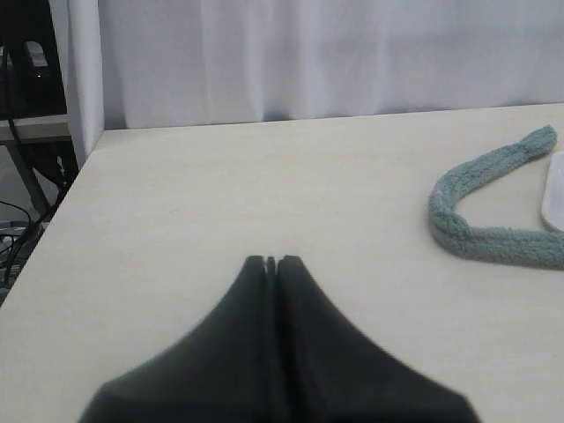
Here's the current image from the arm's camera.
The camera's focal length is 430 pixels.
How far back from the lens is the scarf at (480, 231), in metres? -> Looks like 0.39 metres.
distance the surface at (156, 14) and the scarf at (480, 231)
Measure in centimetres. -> They're about 49 centimetres apart.
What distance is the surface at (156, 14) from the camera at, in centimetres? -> The surface at (156, 14) sits about 60 centimetres away.
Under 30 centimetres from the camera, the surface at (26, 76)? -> no
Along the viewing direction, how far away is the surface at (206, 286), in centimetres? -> 38 centimetres.
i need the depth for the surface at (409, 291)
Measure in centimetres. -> Maybe 37 centimetres.
